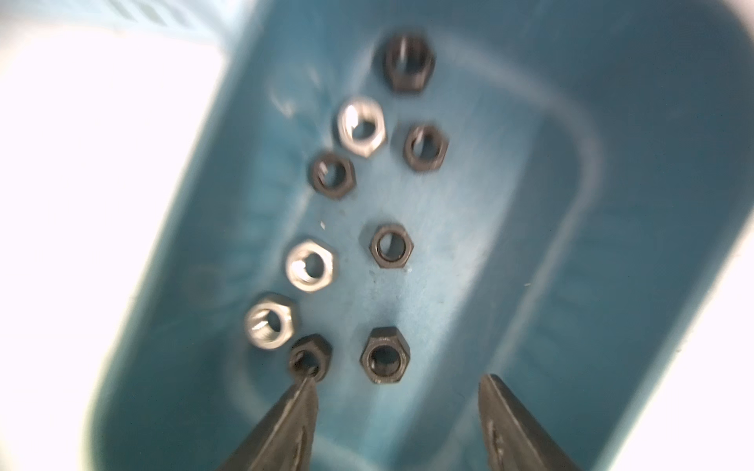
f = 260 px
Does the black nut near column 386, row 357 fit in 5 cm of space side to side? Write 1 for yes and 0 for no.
1
